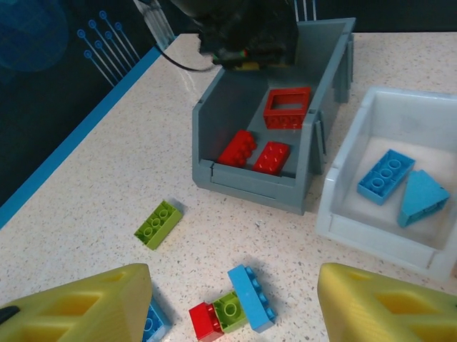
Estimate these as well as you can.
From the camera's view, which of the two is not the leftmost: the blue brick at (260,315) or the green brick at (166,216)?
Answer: The blue brick.
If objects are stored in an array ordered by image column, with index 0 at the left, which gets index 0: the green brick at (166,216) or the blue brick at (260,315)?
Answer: The green brick.
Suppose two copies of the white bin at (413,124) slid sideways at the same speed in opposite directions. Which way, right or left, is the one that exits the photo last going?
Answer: Left.
